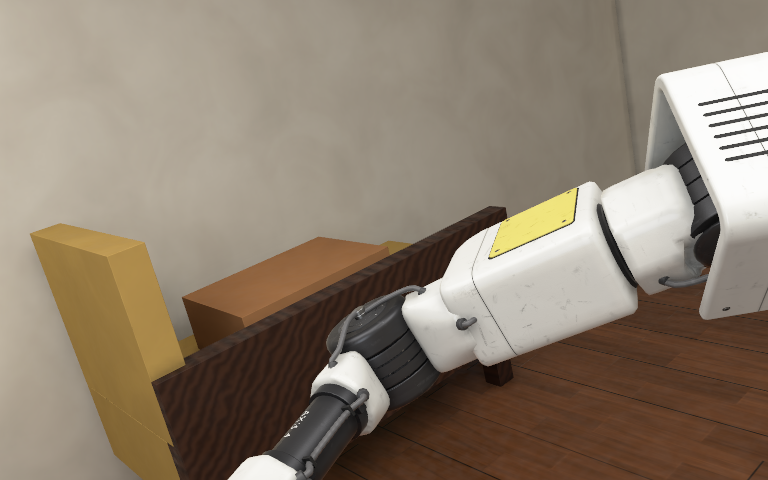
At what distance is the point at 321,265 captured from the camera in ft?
8.10

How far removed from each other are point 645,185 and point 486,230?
0.20 metres

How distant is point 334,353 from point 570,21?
382.8cm

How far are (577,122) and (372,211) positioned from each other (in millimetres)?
1630

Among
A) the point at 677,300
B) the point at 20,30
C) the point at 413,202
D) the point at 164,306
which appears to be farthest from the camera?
the point at 413,202

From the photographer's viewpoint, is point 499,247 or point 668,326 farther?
point 668,326

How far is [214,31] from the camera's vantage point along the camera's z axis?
273.9cm

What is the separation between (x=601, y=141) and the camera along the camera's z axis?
4440 mm

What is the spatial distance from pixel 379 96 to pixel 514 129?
0.96 meters

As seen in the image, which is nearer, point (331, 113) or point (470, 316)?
point (470, 316)

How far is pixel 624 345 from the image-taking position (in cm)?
291.1

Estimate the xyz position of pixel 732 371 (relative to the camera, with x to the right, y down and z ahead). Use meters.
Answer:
(1.243, 0.469, 2.570)

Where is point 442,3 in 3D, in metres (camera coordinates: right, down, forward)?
(0.283, -1.143, 3.484)

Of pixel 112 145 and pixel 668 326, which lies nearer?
pixel 112 145

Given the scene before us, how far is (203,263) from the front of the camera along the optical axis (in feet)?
9.16

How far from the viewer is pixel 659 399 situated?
8.223ft

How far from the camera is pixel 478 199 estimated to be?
376.9 centimetres

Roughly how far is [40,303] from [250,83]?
3.703 ft

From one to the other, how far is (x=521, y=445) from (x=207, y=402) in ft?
3.58

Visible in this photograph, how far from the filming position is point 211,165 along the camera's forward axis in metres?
2.78

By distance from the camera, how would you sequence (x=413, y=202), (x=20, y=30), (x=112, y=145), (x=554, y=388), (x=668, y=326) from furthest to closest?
(x=413, y=202) > (x=668, y=326) > (x=554, y=388) > (x=112, y=145) > (x=20, y=30)

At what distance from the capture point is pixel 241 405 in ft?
6.56

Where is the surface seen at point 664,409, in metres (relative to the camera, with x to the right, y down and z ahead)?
(0.952, 0.575, 2.445)
